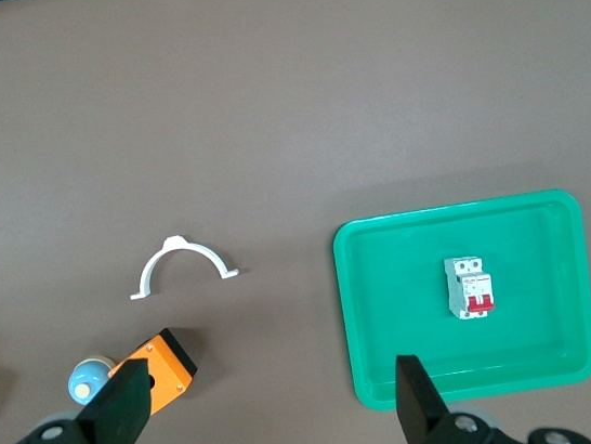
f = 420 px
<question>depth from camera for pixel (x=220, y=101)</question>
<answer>578 mm</answer>
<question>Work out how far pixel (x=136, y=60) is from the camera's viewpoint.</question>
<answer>577 mm</answer>
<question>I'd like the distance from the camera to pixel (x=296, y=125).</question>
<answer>577 mm</answer>
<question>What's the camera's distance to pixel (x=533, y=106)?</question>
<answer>567 mm</answer>
